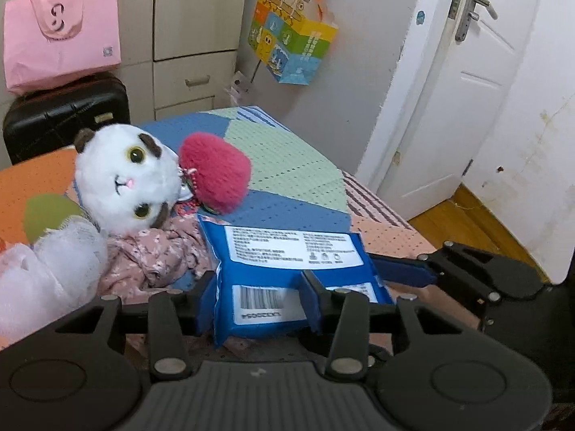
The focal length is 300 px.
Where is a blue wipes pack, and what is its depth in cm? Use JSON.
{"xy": [260, 264], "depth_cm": 16.8}
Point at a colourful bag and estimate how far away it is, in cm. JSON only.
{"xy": [289, 41], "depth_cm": 67.9}
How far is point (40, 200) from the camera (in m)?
0.163
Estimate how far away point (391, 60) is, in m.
0.581
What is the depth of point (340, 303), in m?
0.106
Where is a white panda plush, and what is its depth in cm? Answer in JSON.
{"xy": [128, 177], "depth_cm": 16.0}
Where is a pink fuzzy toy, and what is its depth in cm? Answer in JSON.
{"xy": [220, 177], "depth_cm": 21.5}
